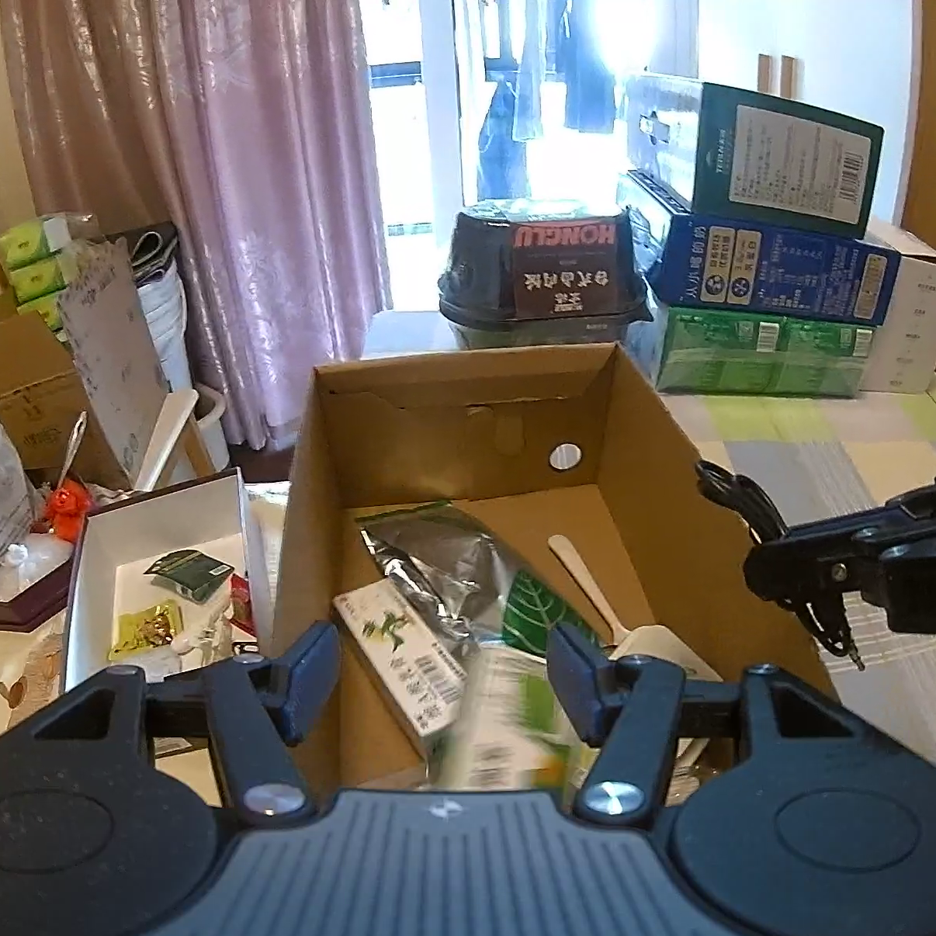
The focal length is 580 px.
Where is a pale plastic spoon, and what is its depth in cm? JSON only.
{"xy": [584, 576], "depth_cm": 38.4}
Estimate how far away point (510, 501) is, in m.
0.45
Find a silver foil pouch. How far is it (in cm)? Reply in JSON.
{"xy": [434, 565], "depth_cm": 35.3}
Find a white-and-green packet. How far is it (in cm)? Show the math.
Position in the image: (403, 658)
Opposite edges: (375, 674), (438, 636)
Span in the image = sqrt((438 - 375)^2 + (674 - 636)^2) = 74 px
Physical span: about 4.1 cm
Distance = focal length * physical span / span in the image = 580 * 4.1 / 74 = 32.1 cm
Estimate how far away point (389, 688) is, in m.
0.28
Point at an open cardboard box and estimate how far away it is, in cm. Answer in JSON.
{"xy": [457, 433], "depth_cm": 41.0}
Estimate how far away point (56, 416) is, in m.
0.84
